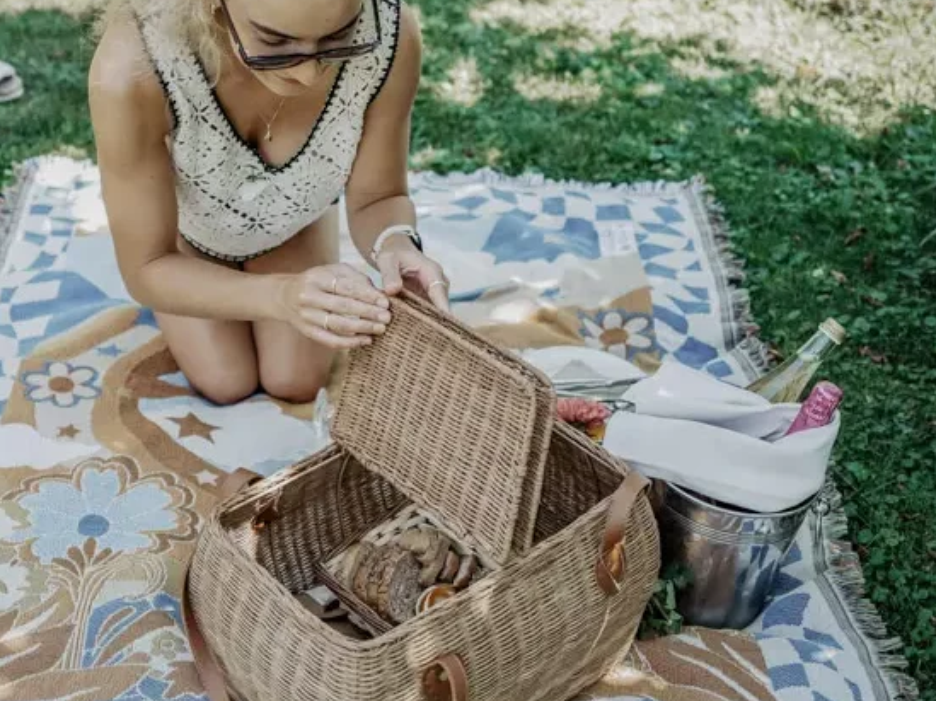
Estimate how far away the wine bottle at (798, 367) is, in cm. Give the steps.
Endpoints: (764, 398), (844, 328)
Actual span ~ 23.0 cm
Apparent span = sqrt((844 - 764)**2 + (398 - 328)**2) = 106 px
Focal length ~ 1340 px
Distance from the camera = focal length * actual span / apparent span = 1340 * 23.0 / 106 = 290.8 cm
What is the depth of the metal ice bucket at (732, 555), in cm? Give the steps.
Endpoints: (653, 503), (812, 503)
Actual span ~ 31.1 cm
Apparent span = 812 - 653 = 159 px
Distance from the camera = focal length * actual span / apparent span = 1340 * 31.1 / 159 = 262.1 cm
